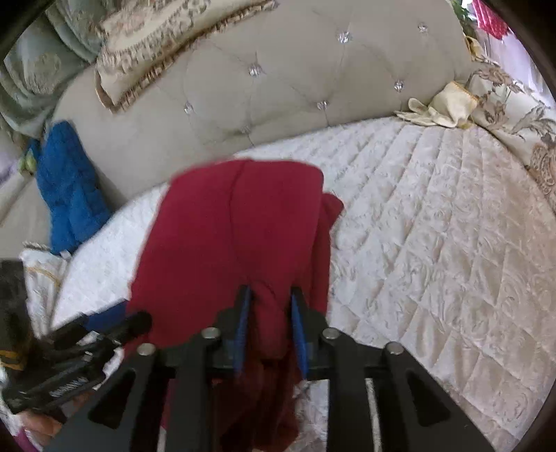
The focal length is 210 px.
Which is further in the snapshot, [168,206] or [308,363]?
[168,206]

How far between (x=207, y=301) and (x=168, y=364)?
0.234 feet

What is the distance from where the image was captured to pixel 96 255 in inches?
16.33

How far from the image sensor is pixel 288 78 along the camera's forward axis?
276 millimetres

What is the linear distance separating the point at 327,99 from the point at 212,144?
23.7 centimetres

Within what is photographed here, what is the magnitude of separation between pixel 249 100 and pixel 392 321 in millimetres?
372

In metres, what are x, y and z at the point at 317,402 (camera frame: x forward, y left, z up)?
(0.105, -0.032, -0.108)

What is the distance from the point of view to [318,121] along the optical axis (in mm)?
335

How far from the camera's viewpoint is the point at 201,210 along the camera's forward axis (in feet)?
0.58

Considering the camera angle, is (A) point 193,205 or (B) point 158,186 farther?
(B) point 158,186

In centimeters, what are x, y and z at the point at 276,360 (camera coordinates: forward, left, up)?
(10.9, -0.4, -7.2)

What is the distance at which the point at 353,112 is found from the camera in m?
0.31

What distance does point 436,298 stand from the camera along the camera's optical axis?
110mm

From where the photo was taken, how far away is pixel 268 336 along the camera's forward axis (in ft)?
0.34

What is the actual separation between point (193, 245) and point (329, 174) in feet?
0.57

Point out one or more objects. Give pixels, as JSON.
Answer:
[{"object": "blue quilted cushion", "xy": [70, 181]}, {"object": "cream cloth", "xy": [441, 107]}, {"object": "frilled pillow", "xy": [166, 41]}]

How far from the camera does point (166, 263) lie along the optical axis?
0.17 meters

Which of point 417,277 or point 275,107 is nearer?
point 417,277
